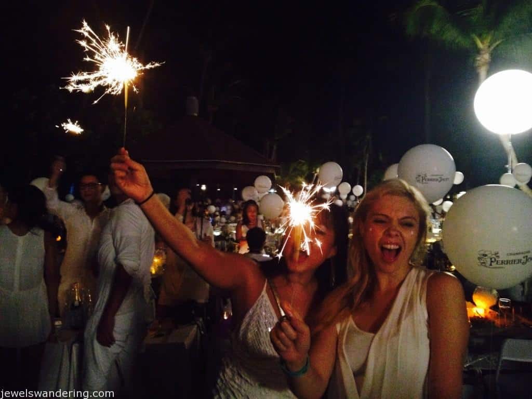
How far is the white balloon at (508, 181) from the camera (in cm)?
813.3
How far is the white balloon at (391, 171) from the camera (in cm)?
733.2
